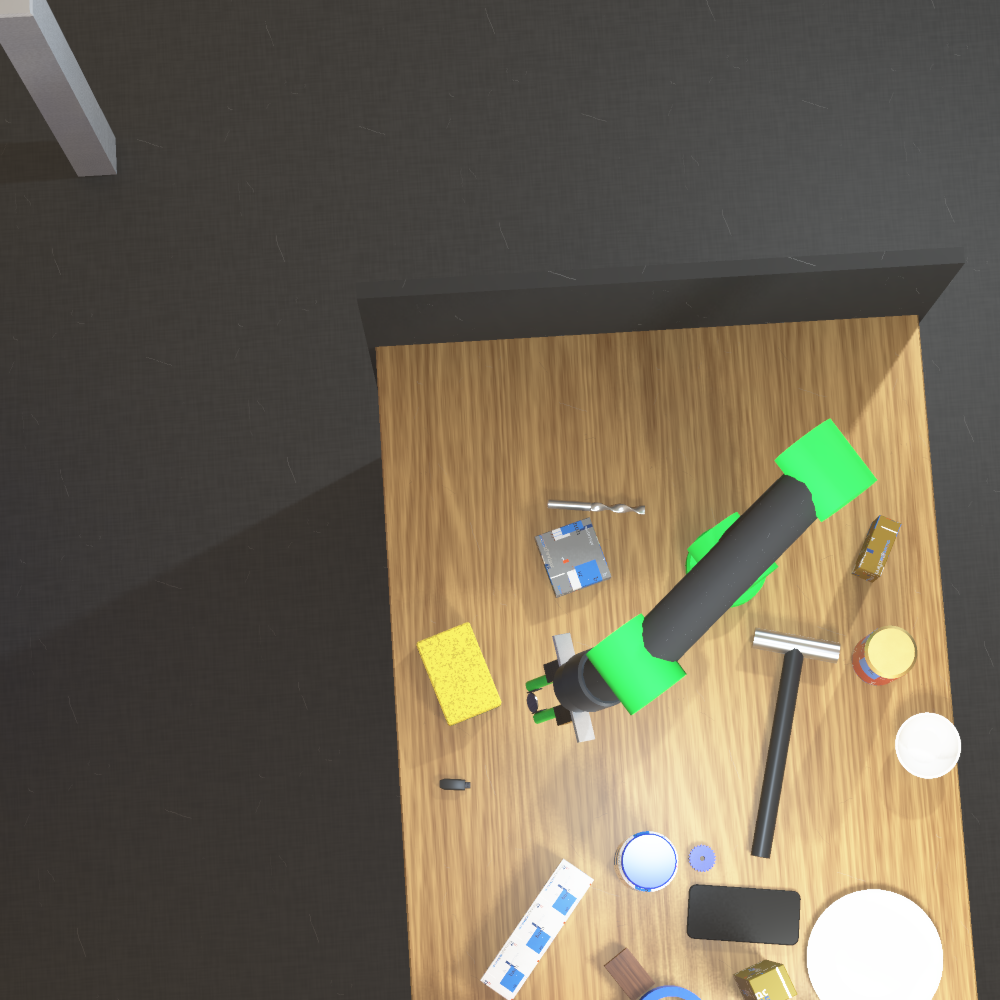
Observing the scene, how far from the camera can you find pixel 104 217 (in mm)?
4350

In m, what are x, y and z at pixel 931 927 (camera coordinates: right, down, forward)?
(0.544, 0.539, 3.251)

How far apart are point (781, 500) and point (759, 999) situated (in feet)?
2.035

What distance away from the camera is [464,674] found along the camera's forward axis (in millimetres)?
3276

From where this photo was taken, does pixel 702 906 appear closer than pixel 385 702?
Yes

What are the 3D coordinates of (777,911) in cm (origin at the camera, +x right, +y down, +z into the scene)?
(35.1, 52.1, 326.1)

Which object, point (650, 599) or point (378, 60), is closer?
point (650, 599)

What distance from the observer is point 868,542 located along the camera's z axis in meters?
3.273

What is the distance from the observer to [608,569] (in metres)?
3.305

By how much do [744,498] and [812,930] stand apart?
559 millimetres

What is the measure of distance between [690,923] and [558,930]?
170 mm

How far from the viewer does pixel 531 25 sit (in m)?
4.402

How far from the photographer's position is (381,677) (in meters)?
4.236

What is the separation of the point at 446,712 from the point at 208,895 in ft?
3.500

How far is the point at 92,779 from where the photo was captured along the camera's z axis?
421.0 centimetres

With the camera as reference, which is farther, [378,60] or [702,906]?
[378,60]

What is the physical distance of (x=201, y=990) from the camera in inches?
163.79
